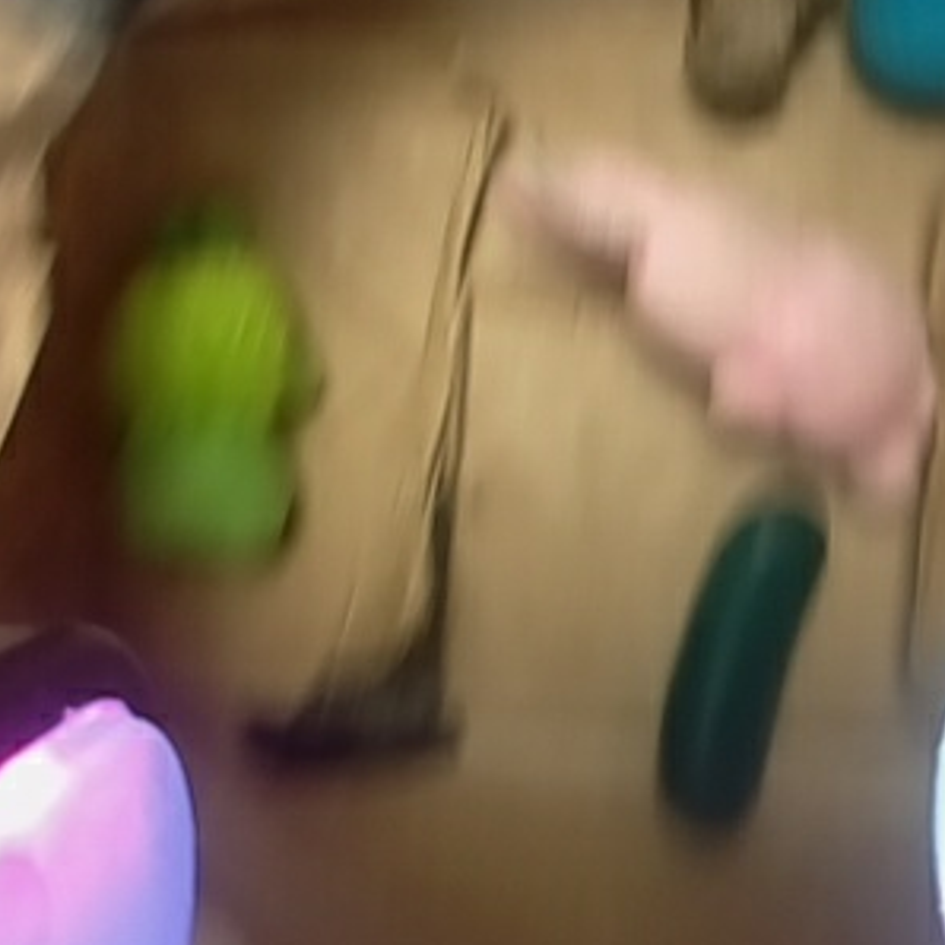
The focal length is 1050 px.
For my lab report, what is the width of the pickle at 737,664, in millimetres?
24 mm
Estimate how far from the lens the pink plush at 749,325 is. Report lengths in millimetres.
204 mm
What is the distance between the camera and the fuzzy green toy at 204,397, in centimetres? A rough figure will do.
22 cm
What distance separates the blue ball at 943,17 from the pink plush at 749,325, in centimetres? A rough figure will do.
8 cm
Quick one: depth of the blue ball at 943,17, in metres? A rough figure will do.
0.22 m
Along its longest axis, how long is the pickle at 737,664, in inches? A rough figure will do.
3 in
